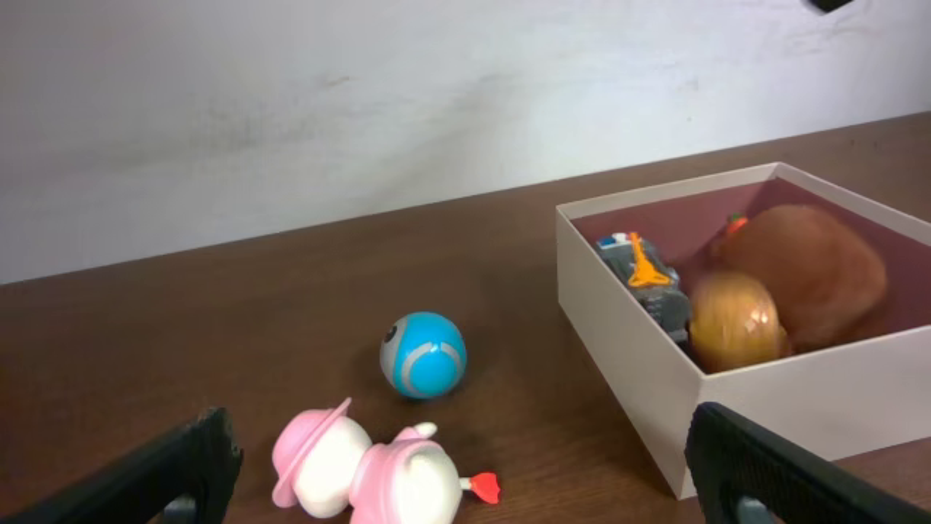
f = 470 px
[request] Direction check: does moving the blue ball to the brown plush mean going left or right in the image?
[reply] Right
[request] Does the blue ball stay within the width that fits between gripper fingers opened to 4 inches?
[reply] Yes
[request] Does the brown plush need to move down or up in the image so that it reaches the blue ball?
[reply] Down
